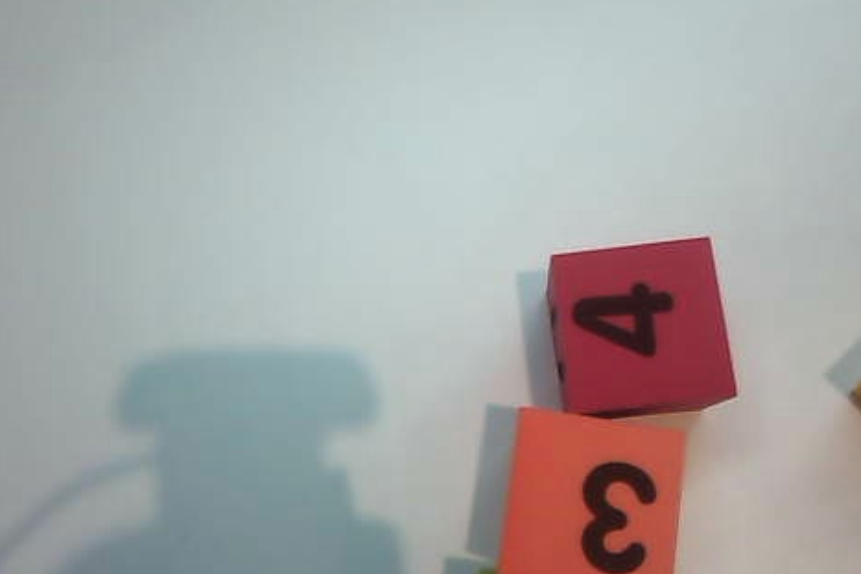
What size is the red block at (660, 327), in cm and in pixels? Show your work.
Real size: about 5.1 cm
Edge pixels: (554, 340), (723, 320)
Apparent size = sqrt((723 - 554)^2 + (340 - 320)^2) = 170 px
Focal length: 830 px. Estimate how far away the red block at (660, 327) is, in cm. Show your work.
Distance = focal length * real size / apparent size = 830 * 5.1 / 170 = 24.9 cm
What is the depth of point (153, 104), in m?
0.338
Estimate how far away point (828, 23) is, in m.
0.330
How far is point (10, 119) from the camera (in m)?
0.340
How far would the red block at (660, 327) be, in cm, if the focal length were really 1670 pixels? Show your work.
Distance = focal length * real size / apparent size = 1670 * 5.1 / 170 = 50.1 cm
